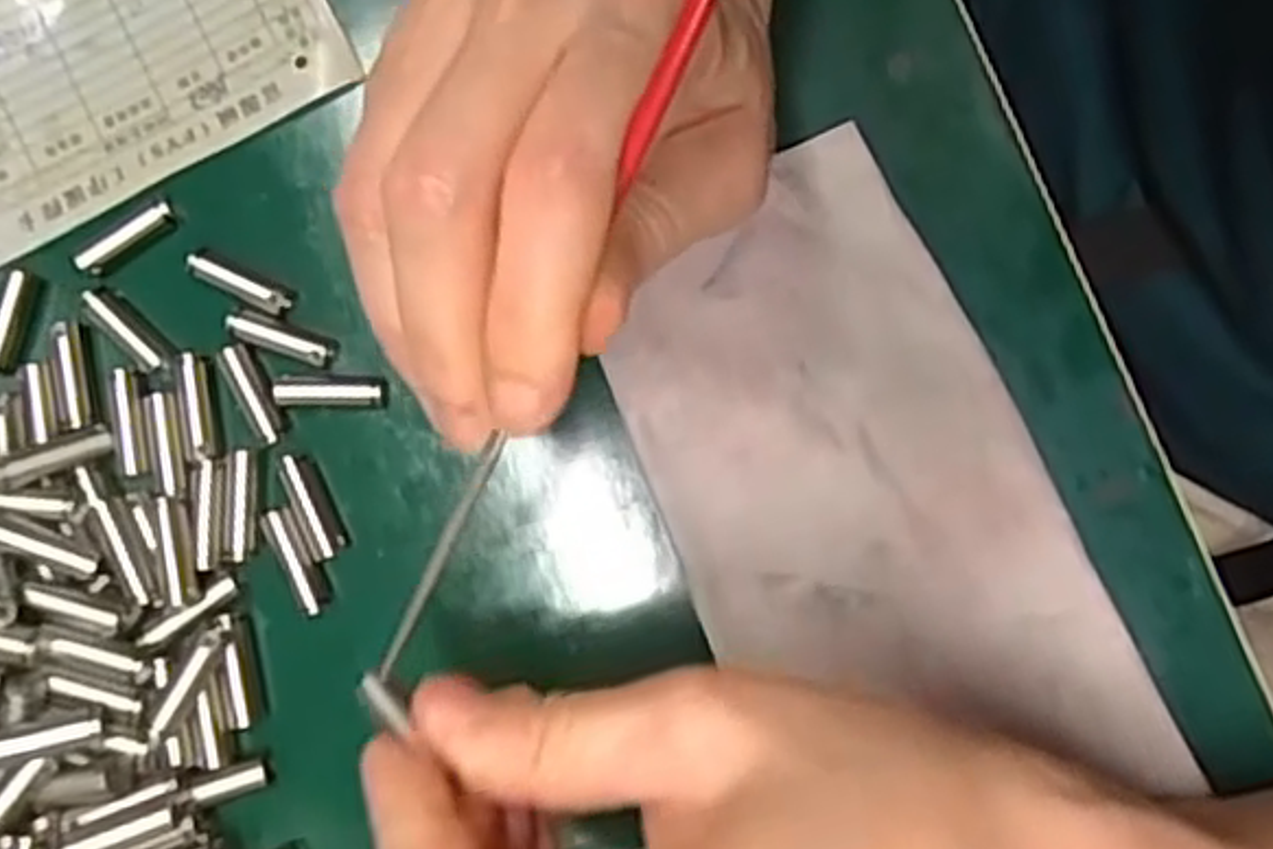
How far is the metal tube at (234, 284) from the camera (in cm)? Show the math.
Edges: (186, 259), (291, 310)
Real size ≈ 2.7 cm
Size in pixels = √((291 - 186)² + (310 - 259)²) = 117 px
Focal length ≈ 1230 px
Distance = focal length · real size / size in pixels = 1230 · 2.7 / 117 = 28.4 cm
